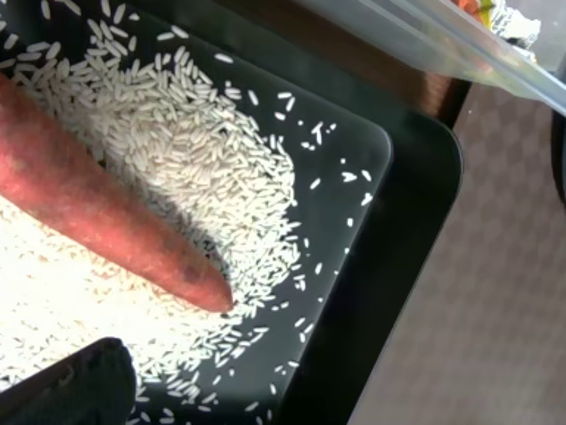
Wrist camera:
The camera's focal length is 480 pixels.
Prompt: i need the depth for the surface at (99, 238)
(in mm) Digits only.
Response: 167

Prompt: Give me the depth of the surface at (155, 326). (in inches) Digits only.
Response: 8.3

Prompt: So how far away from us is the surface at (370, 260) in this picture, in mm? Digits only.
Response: 229

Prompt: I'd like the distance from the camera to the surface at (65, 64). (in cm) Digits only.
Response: 16.7

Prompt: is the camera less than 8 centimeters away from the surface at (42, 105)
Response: no

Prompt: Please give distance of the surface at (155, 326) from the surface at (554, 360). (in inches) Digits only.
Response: 11.3

